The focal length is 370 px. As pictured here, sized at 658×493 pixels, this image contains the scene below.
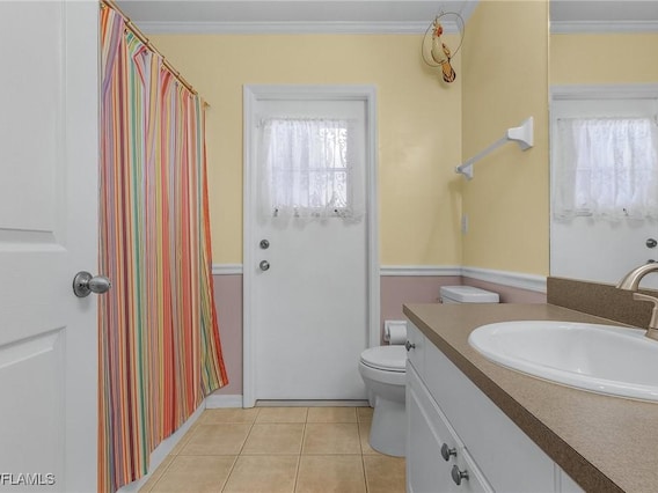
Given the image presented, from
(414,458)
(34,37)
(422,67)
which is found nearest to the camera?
(34,37)

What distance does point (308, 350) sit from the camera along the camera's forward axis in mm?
2411

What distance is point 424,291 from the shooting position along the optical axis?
232 cm

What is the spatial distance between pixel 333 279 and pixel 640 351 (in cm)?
180

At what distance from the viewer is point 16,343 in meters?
0.73

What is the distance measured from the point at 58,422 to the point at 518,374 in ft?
3.09

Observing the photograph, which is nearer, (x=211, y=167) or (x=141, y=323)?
(x=141, y=323)

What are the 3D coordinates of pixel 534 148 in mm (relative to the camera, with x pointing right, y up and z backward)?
(827, 393, -1439)

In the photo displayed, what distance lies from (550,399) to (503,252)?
1375 mm

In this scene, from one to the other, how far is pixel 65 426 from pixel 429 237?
1.98 m

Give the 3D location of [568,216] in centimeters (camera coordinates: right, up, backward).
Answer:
(79, 10, -118)

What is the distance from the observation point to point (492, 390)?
0.54m

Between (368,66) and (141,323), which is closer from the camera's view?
(141,323)

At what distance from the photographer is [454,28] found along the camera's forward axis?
2269 mm

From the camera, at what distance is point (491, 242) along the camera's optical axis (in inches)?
73.1

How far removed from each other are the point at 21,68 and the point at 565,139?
1.46 meters

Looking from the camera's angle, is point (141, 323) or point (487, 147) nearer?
point (141, 323)

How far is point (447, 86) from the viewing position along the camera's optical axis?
7.54 ft

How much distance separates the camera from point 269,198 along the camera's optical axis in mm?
2367

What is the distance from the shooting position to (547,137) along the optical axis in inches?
52.6

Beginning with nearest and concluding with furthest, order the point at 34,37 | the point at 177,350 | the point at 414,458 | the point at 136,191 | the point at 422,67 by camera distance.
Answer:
the point at 34,37 < the point at 414,458 < the point at 136,191 < the point at 177,350 < the point at 422,67

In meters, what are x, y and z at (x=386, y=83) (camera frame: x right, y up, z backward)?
(0.37, 1.04, -2.33)

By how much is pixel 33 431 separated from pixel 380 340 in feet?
5.96
